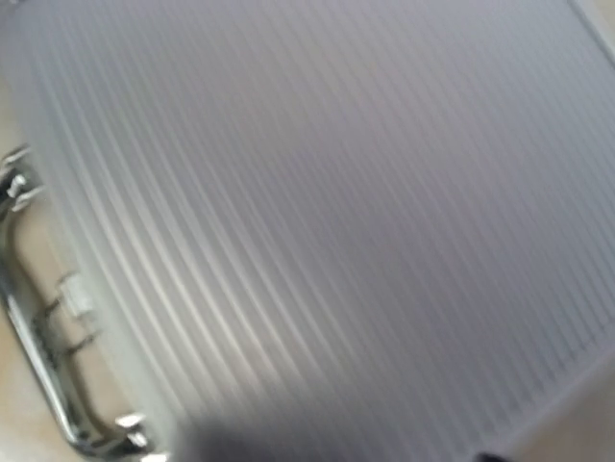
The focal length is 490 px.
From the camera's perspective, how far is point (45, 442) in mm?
159

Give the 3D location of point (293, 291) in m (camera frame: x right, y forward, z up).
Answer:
(-0.002, 0.130, -0.016)

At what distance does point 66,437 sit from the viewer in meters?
0.160

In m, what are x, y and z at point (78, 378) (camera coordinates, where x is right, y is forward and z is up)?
(-0.082, 0.165, -0.054)

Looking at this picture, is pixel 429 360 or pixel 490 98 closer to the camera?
pixel 429 360

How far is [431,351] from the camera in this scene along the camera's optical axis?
131mm

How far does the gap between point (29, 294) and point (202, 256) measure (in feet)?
0.283

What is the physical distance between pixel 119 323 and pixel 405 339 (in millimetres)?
78

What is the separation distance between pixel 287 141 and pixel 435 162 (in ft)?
0.148

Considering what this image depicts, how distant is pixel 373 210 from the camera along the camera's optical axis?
0.455 feet

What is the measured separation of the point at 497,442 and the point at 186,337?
0.092m

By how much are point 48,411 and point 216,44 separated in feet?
0.461

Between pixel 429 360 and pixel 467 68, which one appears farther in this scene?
pixel 467 68

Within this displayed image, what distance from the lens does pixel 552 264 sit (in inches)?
5.62

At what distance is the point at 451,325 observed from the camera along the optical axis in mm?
134

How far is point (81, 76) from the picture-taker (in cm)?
13.5

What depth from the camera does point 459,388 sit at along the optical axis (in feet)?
0.428

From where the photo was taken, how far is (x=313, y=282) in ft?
0.432

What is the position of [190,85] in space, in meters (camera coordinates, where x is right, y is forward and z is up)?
(-0.033, 0.139, 0.043)

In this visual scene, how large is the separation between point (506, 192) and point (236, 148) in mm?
83
